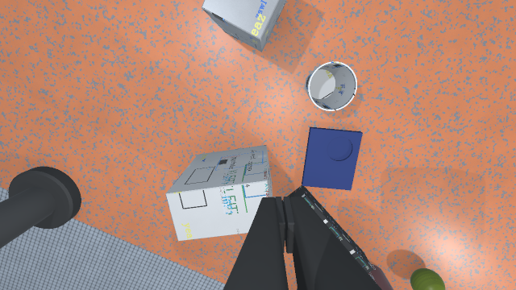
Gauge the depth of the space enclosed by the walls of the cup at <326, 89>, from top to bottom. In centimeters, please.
5.8 centimeters.
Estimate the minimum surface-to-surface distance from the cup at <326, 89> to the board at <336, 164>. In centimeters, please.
3.5 centimeters.
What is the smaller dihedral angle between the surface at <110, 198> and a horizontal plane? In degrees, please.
0 degrees.
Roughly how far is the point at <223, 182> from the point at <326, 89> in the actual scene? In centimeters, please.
17.7 centimeters.
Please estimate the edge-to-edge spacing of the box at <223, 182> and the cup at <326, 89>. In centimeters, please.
7.9 centimeters.
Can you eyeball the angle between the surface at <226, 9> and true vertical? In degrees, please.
90 degrees.
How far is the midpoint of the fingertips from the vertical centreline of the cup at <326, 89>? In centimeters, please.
7.4 centimeters.
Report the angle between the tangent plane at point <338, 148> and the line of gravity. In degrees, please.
90 degrees.
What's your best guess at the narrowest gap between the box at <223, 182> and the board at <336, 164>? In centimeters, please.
4.2 centimeters.
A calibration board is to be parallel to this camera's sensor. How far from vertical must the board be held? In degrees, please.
74 degrees.
